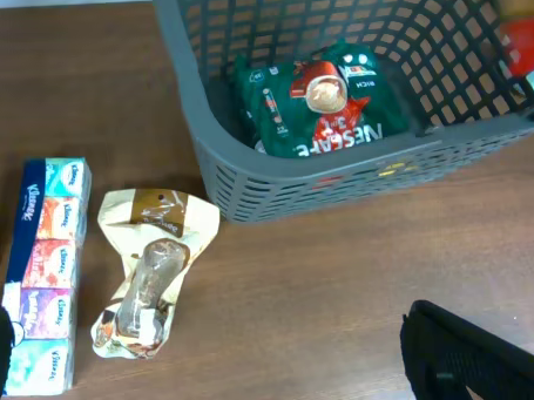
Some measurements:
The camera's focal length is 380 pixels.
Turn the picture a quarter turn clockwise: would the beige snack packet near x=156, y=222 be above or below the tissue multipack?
Below
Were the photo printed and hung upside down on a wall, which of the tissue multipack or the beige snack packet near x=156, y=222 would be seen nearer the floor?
The beige snack packet
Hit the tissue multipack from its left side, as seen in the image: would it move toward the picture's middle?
Yes
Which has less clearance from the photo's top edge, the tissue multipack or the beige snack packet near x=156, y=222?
The beige snack packet
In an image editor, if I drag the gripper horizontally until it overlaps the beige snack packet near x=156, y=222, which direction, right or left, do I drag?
Left
